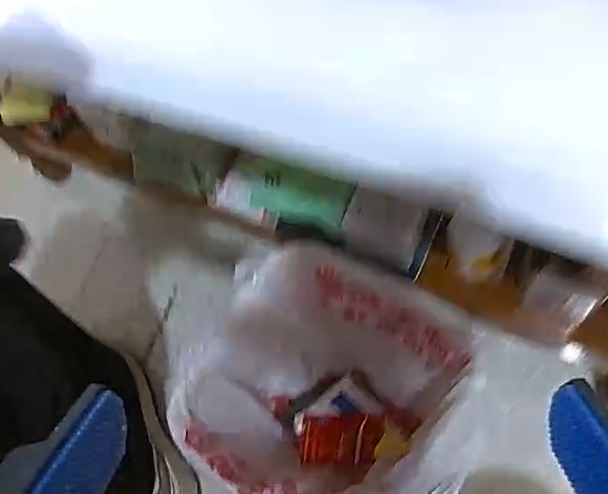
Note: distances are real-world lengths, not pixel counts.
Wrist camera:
distance from point [285, 242] to point [55, 229]	48.7 cm
straight-line distance the white tabletop seen at [523, 92] to point [504, 130]	1.7 cm
estimated depth of the white plastic trash bag seen at [333, 399]	59.4 cm
